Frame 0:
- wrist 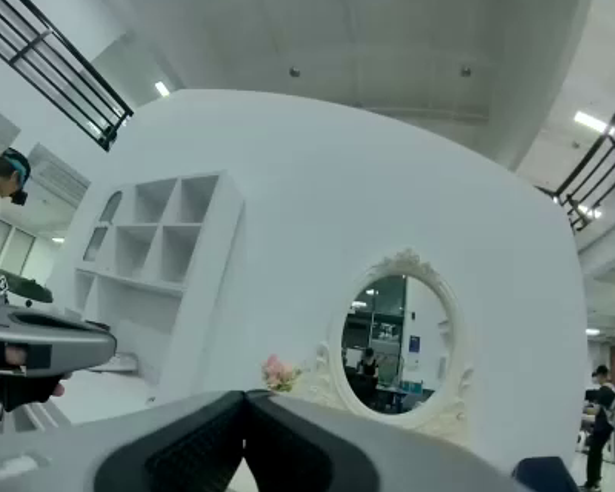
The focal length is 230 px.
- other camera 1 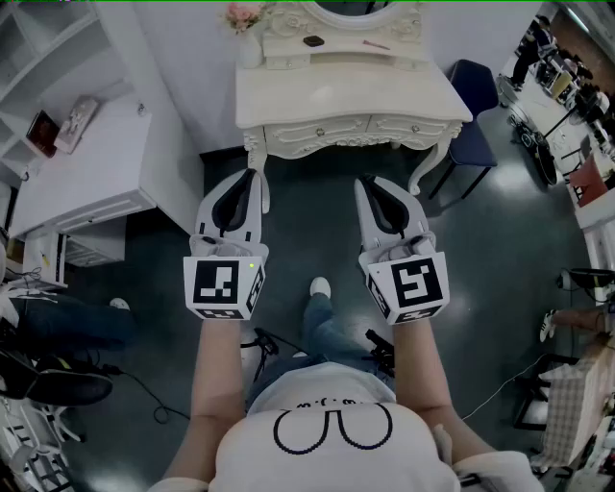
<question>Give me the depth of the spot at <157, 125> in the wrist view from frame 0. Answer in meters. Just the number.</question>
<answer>2.064</answer>
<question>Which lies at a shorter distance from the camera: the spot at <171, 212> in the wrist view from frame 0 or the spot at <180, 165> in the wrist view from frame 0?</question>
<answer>spot at <171, 212> in the wrist view from frame 0</answer>
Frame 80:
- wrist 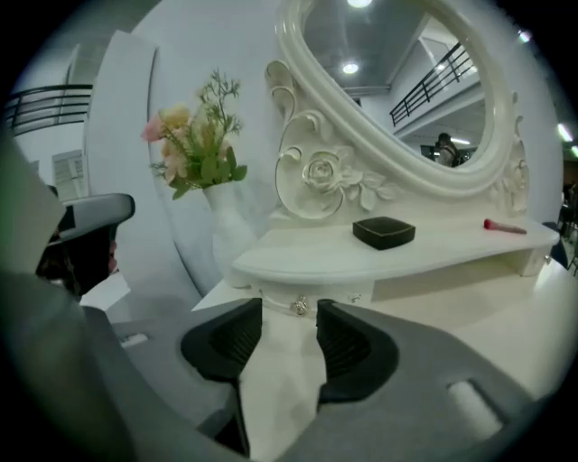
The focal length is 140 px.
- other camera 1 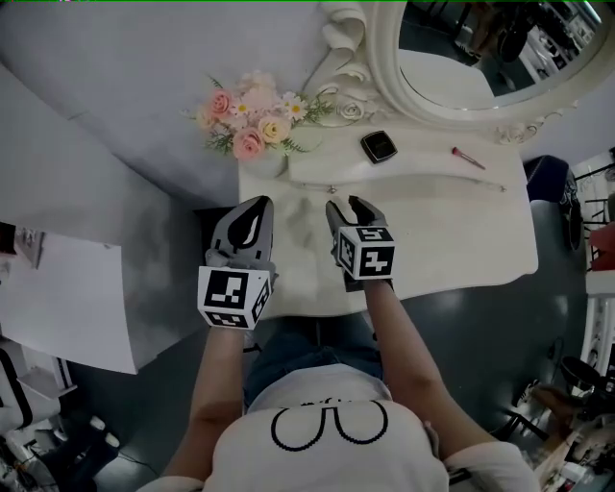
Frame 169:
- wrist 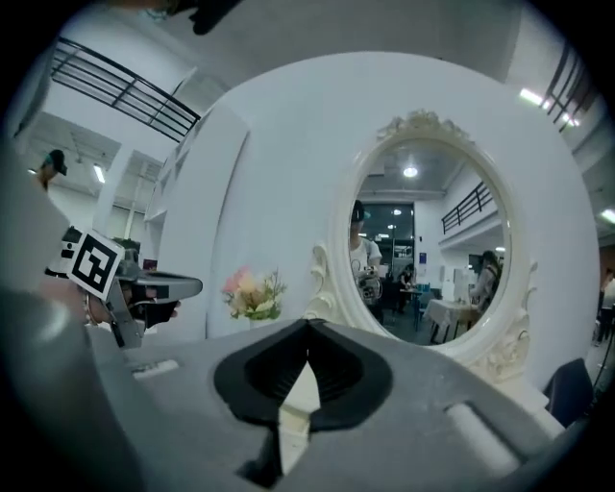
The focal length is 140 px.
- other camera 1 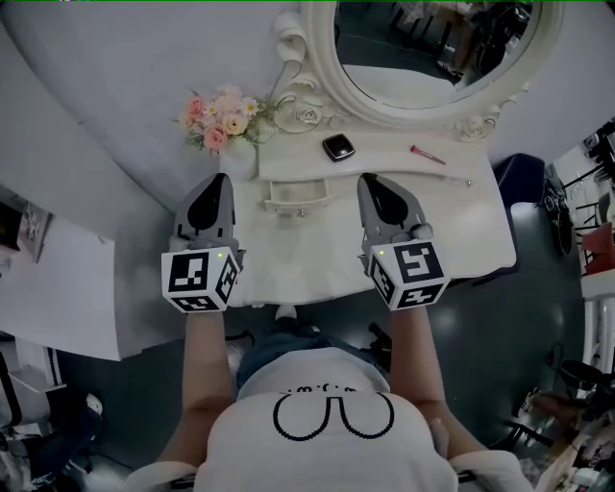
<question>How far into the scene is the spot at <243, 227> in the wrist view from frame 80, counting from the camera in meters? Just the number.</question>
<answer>0.243</answer>
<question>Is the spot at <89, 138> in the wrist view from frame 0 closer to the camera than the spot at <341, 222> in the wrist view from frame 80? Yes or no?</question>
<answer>No</answer>
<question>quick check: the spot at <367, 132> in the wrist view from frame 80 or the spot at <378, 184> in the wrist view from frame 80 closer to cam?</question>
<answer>spot at <367, 132> in the wrist view from frame 80</answer>
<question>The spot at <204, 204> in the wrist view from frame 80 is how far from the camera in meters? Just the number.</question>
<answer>0.367</answer>
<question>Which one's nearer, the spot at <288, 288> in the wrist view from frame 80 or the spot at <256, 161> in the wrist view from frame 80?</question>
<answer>spot at <288, 288> in the wrist view from frame 80</answer>
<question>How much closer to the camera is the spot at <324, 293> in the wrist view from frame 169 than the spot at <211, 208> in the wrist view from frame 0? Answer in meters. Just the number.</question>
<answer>0.669</answer>
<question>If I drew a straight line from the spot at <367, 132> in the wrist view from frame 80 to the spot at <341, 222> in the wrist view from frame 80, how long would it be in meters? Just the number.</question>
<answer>0.153</answer>
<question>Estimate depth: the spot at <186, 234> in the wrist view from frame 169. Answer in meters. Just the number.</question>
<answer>0.514</answer>
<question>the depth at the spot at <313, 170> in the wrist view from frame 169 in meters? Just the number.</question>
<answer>0.474</answer>
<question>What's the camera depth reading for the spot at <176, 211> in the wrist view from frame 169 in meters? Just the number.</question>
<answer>0.463</answer>
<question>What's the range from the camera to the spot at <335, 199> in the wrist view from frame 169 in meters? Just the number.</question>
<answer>0.378</answer>
